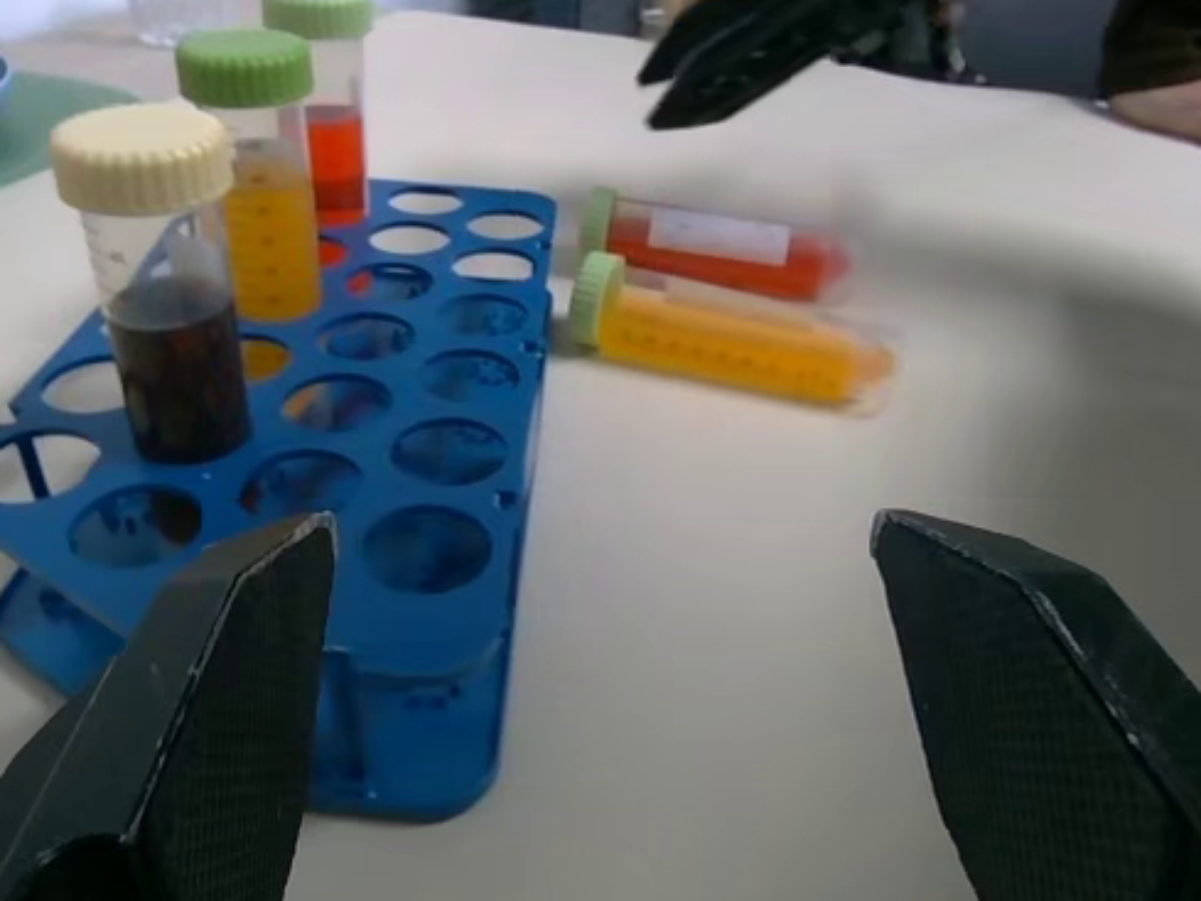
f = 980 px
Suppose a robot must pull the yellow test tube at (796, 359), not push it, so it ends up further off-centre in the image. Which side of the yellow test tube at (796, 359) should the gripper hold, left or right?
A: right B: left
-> A
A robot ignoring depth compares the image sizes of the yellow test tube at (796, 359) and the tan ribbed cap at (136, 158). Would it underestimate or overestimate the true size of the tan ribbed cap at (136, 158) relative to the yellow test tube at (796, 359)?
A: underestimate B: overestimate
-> B
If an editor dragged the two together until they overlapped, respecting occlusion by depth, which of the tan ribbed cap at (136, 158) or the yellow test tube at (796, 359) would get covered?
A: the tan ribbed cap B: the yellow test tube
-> B
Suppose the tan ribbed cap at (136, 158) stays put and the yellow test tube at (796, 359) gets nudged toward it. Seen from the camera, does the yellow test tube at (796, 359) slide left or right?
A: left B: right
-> A
